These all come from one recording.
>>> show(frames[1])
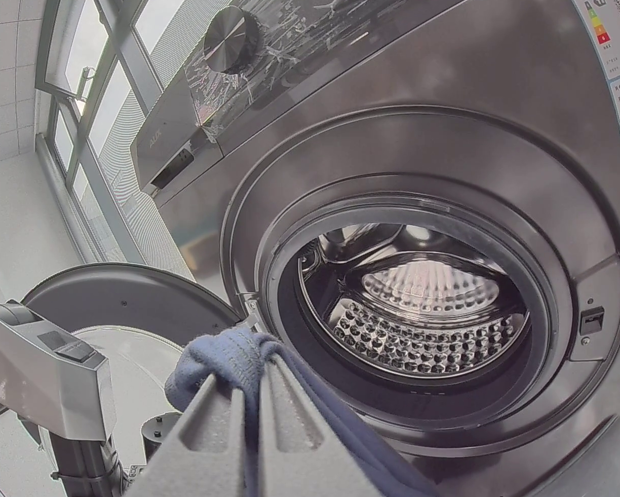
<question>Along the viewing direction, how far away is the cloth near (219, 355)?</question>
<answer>74 mm.</answer>
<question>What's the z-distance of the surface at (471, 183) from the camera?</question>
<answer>174 mm.</answer>
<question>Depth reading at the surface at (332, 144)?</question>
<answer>202 mm.</answer>
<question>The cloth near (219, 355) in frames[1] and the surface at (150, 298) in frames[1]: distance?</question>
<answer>290 mm.</answer>
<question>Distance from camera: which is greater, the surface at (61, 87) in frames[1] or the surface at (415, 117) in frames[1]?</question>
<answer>The surface at (61, 87) in frames[1].</answer>
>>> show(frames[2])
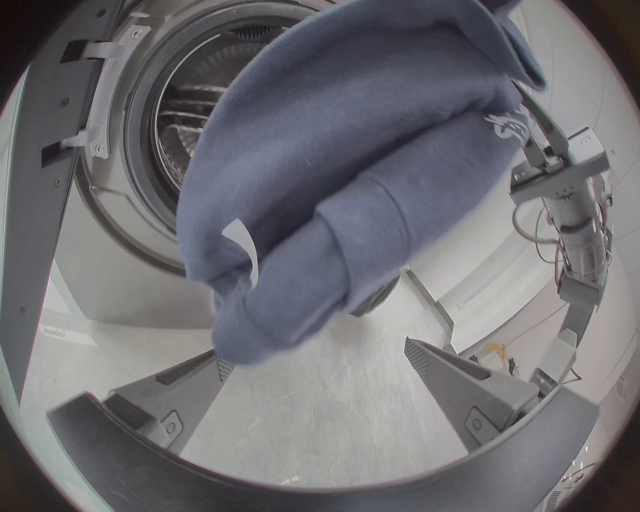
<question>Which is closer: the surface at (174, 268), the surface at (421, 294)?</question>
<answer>The surface at (174, 268).</answer>
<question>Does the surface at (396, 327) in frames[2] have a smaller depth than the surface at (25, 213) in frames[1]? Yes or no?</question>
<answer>Yes.</answer>
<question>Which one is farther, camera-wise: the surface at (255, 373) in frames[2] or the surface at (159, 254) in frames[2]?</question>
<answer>The surface at (255, 373) in frames[2].</answer>
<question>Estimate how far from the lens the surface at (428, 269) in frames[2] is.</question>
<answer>1994 mm.</answer>
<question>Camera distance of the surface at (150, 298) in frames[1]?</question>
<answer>301 mm.</answer>
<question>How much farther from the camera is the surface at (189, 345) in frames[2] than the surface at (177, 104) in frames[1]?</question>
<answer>96 mm.</answer>
